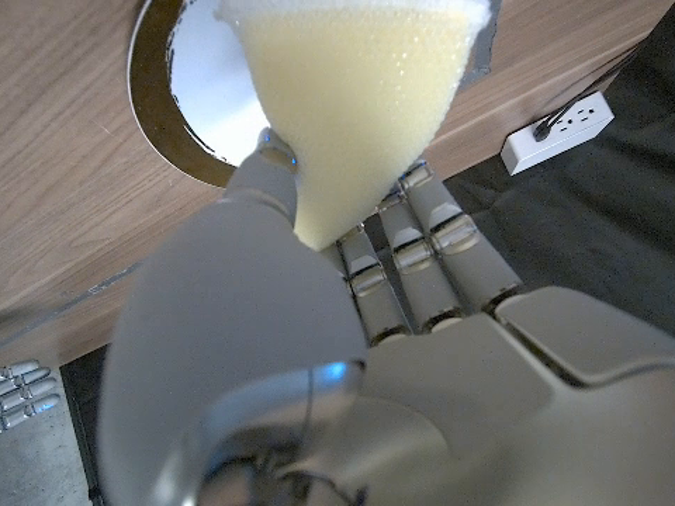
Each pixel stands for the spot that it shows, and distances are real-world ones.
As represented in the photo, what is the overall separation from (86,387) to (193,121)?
1.010 metres

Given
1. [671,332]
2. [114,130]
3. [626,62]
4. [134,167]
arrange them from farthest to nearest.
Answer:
1. [671,332]
2. [626,62]
3. [134,167]
4. [114,130]

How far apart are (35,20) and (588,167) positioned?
2.239 feet

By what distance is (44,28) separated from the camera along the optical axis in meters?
0.170

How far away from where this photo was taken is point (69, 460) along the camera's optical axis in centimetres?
90.0

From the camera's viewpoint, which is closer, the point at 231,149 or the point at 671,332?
the point at 231,149

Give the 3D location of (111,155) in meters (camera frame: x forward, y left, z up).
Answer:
(0.260, 0.180, 0.072)

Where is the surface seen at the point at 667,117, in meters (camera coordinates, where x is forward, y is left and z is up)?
(0.480, -0.525, 0.198)

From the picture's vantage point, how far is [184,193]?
345 mm

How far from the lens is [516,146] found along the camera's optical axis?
50.2 cm

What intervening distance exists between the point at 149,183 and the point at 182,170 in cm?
5.4

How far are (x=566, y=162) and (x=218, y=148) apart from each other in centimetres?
56.8

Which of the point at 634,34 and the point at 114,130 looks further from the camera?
the point at 634,34

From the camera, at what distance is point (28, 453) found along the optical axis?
2.859 ft

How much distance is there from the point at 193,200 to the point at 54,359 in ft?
2.326

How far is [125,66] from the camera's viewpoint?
0.661 ft

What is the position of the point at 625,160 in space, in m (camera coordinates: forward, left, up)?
(0.501, -0.477, 0.140)

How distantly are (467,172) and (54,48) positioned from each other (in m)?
0.569

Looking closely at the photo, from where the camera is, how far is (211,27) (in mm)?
192

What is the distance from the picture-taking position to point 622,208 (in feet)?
1.627

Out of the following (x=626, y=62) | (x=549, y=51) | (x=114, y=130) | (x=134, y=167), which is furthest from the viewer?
(x=626, y=62)

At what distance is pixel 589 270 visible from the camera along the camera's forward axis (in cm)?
50.2

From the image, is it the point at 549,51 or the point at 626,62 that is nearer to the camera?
the point at 549,51
